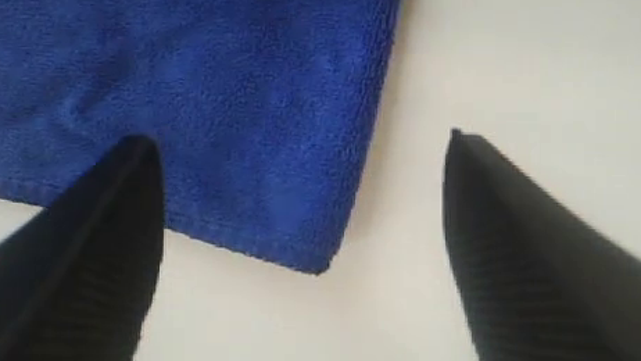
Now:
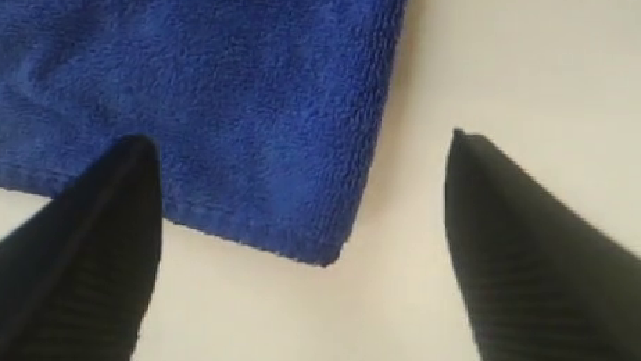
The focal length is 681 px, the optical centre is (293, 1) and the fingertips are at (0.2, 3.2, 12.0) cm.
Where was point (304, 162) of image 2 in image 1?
[302, 187]
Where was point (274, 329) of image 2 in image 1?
[274, 332]
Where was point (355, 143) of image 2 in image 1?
[345, 172]
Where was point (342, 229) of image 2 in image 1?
[332, 244]
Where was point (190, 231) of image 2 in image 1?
[204, 244]
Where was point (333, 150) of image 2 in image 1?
[327, 178]
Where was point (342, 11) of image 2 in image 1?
[336, 62]
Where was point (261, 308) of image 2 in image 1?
[263, 314]
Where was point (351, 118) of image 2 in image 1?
[342, 151]
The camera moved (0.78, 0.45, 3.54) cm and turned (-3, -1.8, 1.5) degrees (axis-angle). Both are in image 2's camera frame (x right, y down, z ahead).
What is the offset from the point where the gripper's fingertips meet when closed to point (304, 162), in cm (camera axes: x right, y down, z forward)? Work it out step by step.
Same point in image 1: (302, 187)
Lens distortion: small
Corrected for the turn = (302, 187) rotated by (3, 1.8, -1.5) degrees = (328, 149)
Shift in x = 328 − 304 = 24 px
Pixels from centre = 328 − 293 = 35 px
Depth = (focal length × move right − pixels from centre × move ahead) / shift = (681 × 0.78 − 35 × 3.54) / 24 = (531.18 − 123.9) / 24 = 407.28 / 24 = 17.0 cm
Right of the camera = (x − centre x) × depth / focal length = (304 − 293) × 17.0 / 681 = 0.3 cm
Down from the camera = (y − centre y) × depth / focal length = (162 − 1) × 17.0 / 681 = 4.0 cm
Offset = (right, down, depth) − fingertips = (0.3, 4.0, 17.0) − (0.2, 3.2, 12.0) = (0.1, 0.8, 5.0) cm
Between the fingers? no
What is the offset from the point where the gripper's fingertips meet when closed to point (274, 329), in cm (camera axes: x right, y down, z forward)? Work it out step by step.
Same point in image 1: (274, 332)
Lens distortion: small
Corrected for the turn = (274, 332) rotated by (3, 1.8, -1.5) degrees = (304, 289)
Shift in y = 289 − 329 = -40 px
Pixels from centre = 289 − 1 = 288 px
Depth = (focal length × move down − pixels from centre × move ahead) / shift = (681 × 0.45 − 288 × 3.54) / (-40) = (306.45 − 1019.52) / (-40) = -713.07 / (-40) = 17.8 cm
Right of the camera = (x − centre x) × depth / focal length = (274 − 293) × 17.8 / 681 = -0.5 cm
Down from the camera = (y − centre y) × depth / focal length = (329 − 1) × 17.8 / 681 = 8.6 cm
Offset = (right, down, depth) − fingertips = (-0.5, 8.6, 17.8) − (0.2, 3.2, 12.0) = (-0.7, 5.4, 5.8) cm
Between the fingers? no
